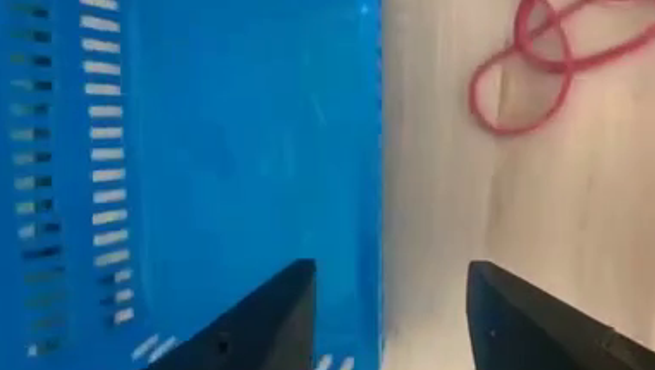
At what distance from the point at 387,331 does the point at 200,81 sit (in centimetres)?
10.1

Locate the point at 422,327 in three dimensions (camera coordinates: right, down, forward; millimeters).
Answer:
(29, 44, 171)

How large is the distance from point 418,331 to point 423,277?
0.056ft

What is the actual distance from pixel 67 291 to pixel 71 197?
2.9 cm

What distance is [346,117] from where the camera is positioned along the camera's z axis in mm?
172

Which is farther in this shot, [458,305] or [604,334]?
[458,305]

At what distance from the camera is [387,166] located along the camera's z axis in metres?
0.170

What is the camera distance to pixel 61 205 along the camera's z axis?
0.169m

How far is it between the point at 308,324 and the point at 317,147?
9.1 centimetres

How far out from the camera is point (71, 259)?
173 millimetres

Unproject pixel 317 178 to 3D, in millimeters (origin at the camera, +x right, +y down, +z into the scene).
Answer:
(-3, -2, 177)

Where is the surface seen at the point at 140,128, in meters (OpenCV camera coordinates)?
(-0.065, -0.020, 0.195)

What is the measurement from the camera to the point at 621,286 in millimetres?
150

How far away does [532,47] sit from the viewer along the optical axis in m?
0.151

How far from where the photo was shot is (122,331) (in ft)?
0.634

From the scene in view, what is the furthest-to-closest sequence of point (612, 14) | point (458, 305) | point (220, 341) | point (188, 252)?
point (188, 252)
point (458, 305)
point (612, 14)
point (220, 341)

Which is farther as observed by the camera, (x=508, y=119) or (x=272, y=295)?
(x=508, y=119)

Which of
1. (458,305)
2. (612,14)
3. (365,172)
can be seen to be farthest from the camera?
(458,305)

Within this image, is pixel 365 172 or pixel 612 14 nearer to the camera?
pixel 365 172

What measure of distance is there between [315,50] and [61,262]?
0.100m

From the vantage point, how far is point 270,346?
6.9 cm

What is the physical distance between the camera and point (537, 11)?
0.491ft

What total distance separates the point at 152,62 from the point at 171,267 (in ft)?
0.233
